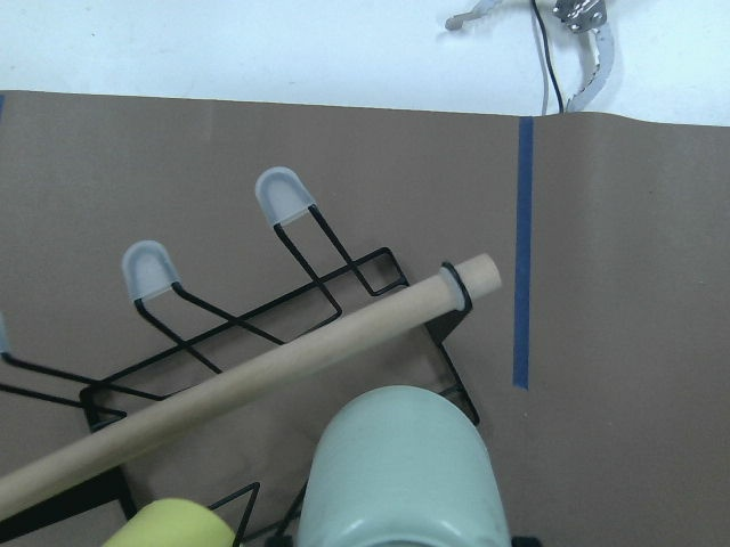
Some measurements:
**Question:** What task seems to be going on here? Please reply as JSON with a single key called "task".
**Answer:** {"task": "placing or removing cups on a black wire rack"}

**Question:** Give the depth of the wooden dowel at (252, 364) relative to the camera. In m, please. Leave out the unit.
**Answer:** 0.184

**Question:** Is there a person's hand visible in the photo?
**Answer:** No, none is visible.

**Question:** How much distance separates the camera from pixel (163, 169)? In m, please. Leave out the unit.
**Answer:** 0.393

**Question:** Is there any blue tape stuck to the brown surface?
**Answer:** Yes, a strip of blue tape is stuck to the brown surface.

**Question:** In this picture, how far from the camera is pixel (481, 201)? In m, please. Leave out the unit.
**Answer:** 0.377

